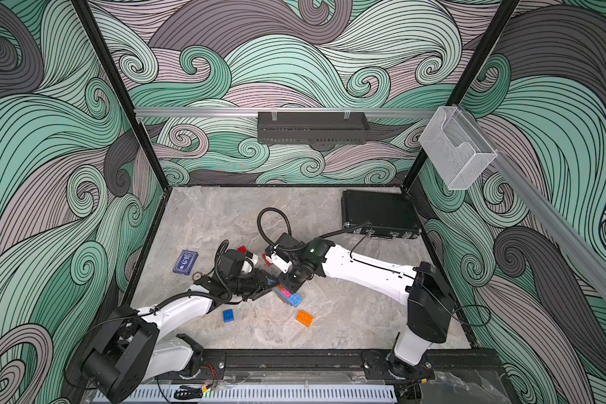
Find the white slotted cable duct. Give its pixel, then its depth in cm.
(351, 391), 71.5 cm
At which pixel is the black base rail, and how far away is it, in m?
(250, 363), 0.771 m
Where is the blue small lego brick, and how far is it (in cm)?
(228, 316), 83.5 cm
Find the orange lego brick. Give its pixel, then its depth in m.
(302, 317), 0.828 m
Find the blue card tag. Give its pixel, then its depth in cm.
(184, 264), 94.5 cm
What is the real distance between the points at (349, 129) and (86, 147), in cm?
88.3
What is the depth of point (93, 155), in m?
0.80
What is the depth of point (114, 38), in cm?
79.2
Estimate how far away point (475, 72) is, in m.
0.85
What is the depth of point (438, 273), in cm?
47.1
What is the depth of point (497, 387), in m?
0.72
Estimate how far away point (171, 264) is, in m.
0.97
